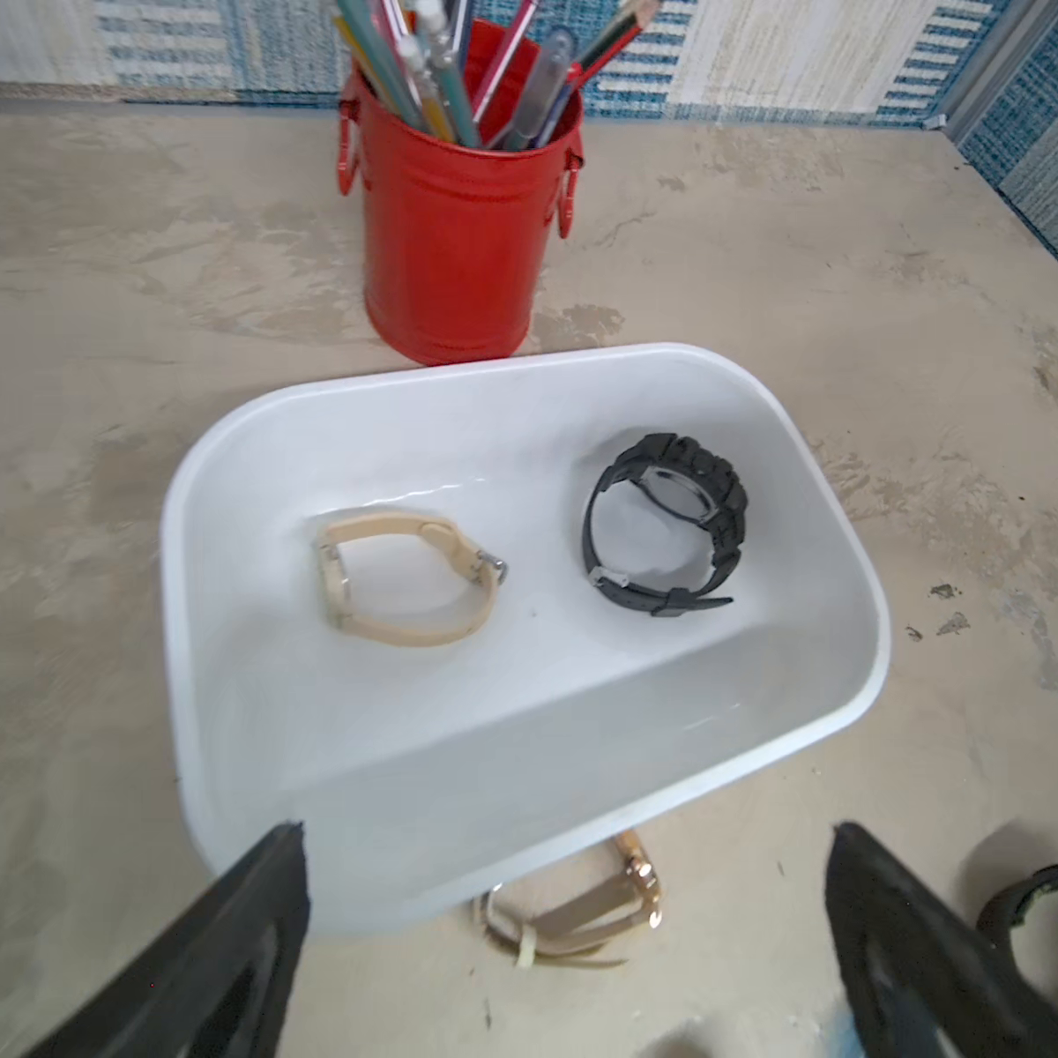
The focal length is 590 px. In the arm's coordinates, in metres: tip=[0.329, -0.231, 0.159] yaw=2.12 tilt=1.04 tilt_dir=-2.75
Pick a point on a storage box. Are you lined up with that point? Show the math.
Storage box: at (485, 733)
Where the gripper would land if lowered straight down: (505, 868)
Offset right in the image: about -0.001 m
Offset up in the image: about 0.045 m
Image right, in the arm's axes = (cos(yaw), sin(yaw)) = (cos(2.12), sin(2.12)) = (-0.522, 0.853)
Image up, in the arm's axes = (-sin(yaw), cos(yaw)) = (-0.853, -0.522)
Move = offset right * image right + offset up * image up = -0.001 * (-0.522, 0.853) + 0.045 * (-0.853, -0.522) = (-0.038, -0.024) m
Target = tip + move = (0.329, -0.231) + (-0.038, -0.024) = (0.291, -0.255) m
Length of the move = sqrt((-0.038)^2 + (-0.024)^2) = 0.045 m
Lined up (within 0.02 m)? 0.045 >= 0.02, so no
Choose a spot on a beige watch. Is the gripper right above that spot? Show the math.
Beige watch: at (332, 587)
Where the gripper would land if lowered straight down: (505, 868)
Offset right in the image: about -0.064 m
Offset up in the image: about 0.091 m
Image right, in the arm's axes = (cos(yaw), sin(yaw)) = (cos(2.12), sin(2.12)) = (-0.522, 0.853)
Image up, in the arm's axes = (-sin(yaw), cos(yaw)) = (-0.853, -0.522)
Move = offset right * image right + offset up * image up = -0.064 * (-0.522, 0.853) + 0.091 * (-0.853, -0.522) = (-0.044, -0.102) m
Target = tip + move = (0.329, -0.231) + (-0.044, -0.102) = (0.285, -0.333) m
Length of the move = sqrt((-0.044)^2 + (-0.102)^2) = 0.111 m
Lined up (within 0.02 m)? 0.111 >= 0.02, so no
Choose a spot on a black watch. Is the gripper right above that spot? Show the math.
Black watch: at (705, 477)
Where the gripper would land if lowered straight down: (505, 868)
Offset right in the image: about 0.086 m
Offset up in the image: about 0.144 m
Image right, in the arm's axes = (cos(yaw), sin(yaw)) = (cos(2.12), sin(2.12)) = (-0.522, 0.853)
Image up, in the arm's axes = (-sin(yaw), cos(yaw)) = (-0.853, -0.522)
Move = offset right * image right + offset up * image up = 0.086 * (-0.522, 0.853) + 0.144 * (-0.853, -0.522) = (-0.168, -0.002) m
Target = tip + move = (0.329, -0.231) + (-0.168, -0.002) = (0.161, -0.233) m
Length of the move = sqrt((-0.168)^2 + (-0.002)^2) = 0.168 m
Lined up (within 0.02 m)? 0.168 >= 0.02, so no
